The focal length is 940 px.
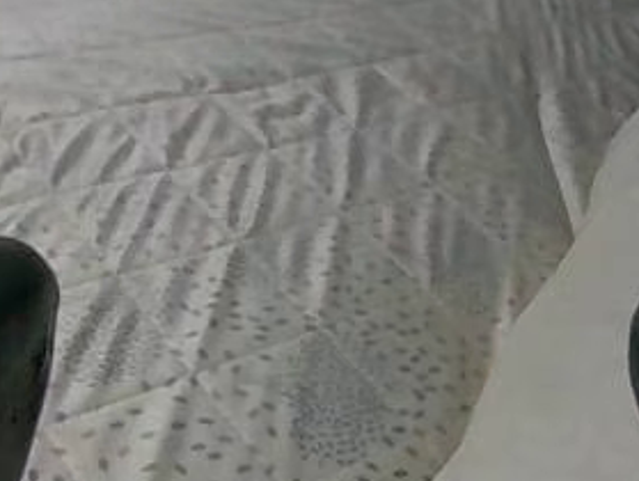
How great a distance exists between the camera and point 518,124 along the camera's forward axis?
0.885 metres

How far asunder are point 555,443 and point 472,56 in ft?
2.034

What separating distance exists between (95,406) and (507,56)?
2.073 ft

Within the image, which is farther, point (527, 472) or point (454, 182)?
point (454, 182)

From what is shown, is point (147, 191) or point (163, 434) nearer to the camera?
point (163, 434)

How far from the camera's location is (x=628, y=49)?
1050mm

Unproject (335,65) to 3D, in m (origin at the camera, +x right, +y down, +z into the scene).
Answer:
(0.016, -0.170, 0.909)

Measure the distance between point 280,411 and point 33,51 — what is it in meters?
0.448

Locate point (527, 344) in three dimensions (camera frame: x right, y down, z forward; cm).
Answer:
(11.3, 5.7, 51.0)

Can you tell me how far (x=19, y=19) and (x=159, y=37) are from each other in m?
0.131

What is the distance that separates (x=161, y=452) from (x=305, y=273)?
0.190m

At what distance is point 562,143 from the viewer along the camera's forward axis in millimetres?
873

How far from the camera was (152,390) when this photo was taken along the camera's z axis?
0.554m

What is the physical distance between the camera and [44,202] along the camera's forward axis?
0.668m

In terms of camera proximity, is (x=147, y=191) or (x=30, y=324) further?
(x=147, y=191)

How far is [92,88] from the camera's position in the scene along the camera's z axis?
800 mm

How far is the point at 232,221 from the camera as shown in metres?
0.692

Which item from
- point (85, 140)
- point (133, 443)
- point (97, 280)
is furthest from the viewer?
point (85, 140)

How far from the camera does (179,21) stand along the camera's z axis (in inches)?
36.32

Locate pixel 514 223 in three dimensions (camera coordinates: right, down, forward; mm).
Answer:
(158, -13, 761)

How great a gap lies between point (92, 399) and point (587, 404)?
0.905 ft

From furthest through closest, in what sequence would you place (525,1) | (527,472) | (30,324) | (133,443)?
(525,1)
(133,443)
(527,472)
(30,324)

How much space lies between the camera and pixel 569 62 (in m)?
1.001
